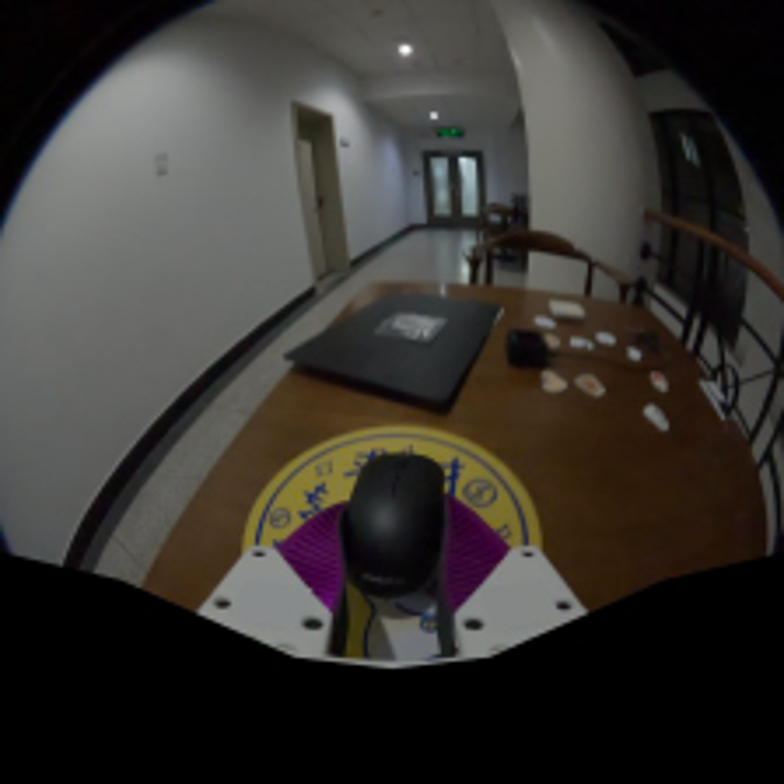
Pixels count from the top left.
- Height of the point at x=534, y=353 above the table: 1.9 cm
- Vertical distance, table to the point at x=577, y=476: 0.0 cm
